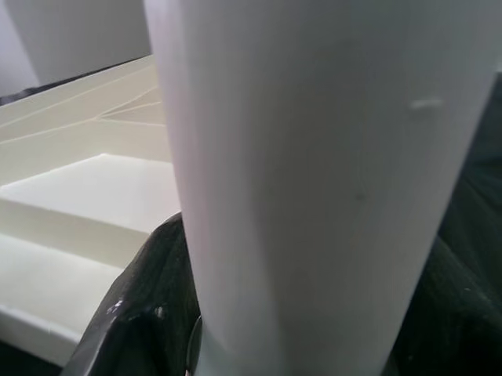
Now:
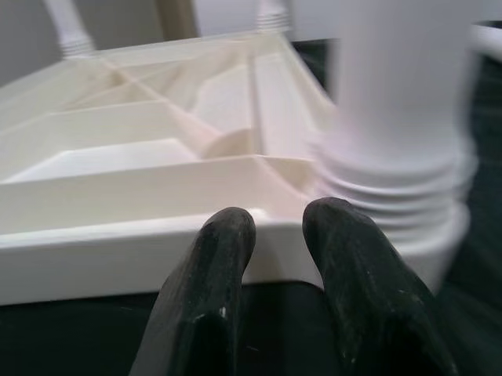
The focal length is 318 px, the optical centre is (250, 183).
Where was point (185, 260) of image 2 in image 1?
on the gripper
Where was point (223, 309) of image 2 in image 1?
on the gripper
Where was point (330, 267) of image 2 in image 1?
on the gripper
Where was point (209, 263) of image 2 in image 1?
on the gripper
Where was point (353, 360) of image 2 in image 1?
on the gripper
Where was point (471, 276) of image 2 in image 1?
out of view
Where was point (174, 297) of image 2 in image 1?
on the gripper
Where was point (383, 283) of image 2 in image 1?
on the gripper
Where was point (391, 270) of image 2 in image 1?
on the gripper
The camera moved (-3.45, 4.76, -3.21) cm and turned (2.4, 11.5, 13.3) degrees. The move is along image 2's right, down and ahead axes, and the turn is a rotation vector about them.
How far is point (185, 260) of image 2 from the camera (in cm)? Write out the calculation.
Same point in image 1: it moves with the camera, so can't triangulate
Estimated depth ≈ 7.1 cm
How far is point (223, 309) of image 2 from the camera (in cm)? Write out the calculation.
Same point in image 1: it moves with the camera, so can't triangulate
Estimated depth ≈ 5.8 cm
